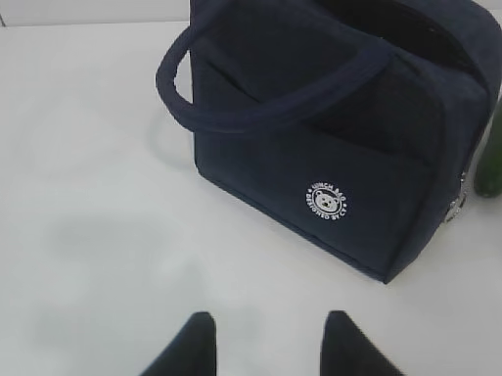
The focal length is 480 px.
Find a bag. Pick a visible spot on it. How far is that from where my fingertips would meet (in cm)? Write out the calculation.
Where the fingertips would meet: pixel (268, 346), depth ≈ 12.0 cm
Bag: pixel (357, 127), depth ≈ 30.4 cm
Ahead = object depth - fingertip depth = 30.4 - 12.0 = 18.4 cm
Right of the fingertips ≈ 6.0 cm
Down from the fingertips ≈ -8.9 cm
Total distance = sqrt(ahead^2 + right^2 + down^2) = sqrt(18.4^2 + 6.0^2 + (-8.9)^2) = 21.3 cm
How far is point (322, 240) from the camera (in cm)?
39.8
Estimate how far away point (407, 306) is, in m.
0.379
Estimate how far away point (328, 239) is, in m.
0.388
